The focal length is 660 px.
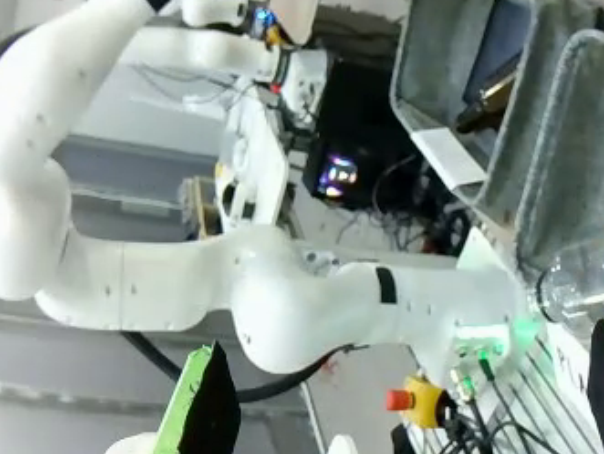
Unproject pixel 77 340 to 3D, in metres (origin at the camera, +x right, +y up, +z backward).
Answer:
(-1.228, -0.614, -3.450)

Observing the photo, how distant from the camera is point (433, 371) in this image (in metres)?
0.948

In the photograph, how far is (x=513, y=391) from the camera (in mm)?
843

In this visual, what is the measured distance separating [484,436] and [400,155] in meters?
1.433

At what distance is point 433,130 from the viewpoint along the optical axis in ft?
2.531

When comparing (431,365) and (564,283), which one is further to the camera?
(431,365)

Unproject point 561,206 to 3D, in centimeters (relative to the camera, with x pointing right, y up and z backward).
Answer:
(22.3, 1.6, -54.2)

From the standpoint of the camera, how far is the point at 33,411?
298.3cm

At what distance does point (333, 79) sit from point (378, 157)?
1.523 feet

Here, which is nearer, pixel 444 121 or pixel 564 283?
pixel 564 283

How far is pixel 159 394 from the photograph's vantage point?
132.62 inches

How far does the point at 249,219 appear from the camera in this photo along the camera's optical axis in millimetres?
2155

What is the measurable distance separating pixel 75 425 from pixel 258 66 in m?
2.070

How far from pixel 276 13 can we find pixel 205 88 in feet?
2.130

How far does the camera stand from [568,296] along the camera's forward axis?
0.531 m

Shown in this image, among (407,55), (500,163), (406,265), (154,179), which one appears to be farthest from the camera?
(154,179)

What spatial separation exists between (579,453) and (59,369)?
3.024m

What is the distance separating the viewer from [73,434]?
296.2cm

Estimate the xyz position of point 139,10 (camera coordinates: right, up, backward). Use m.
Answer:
(-0.171, 0.220, -0.646)

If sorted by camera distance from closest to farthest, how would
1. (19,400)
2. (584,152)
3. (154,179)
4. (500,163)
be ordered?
(584,152) → (500,163) → (19,400) → (154,179)

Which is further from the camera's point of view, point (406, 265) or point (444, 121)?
point (406, 265)

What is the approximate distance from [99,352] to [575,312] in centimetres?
327.4

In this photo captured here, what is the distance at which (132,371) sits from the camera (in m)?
3.435
